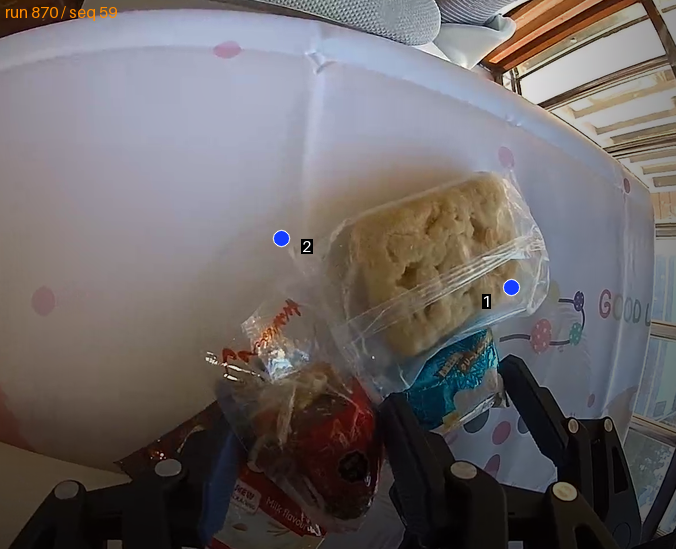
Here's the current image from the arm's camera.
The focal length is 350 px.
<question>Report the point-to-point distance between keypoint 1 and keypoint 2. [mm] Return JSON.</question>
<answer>{"answer_mm": 92}</answer>
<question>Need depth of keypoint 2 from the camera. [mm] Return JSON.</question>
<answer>{"answer_mm": 138}</answer>
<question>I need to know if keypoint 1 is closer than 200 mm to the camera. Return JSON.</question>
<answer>{"answer": true}</answer>
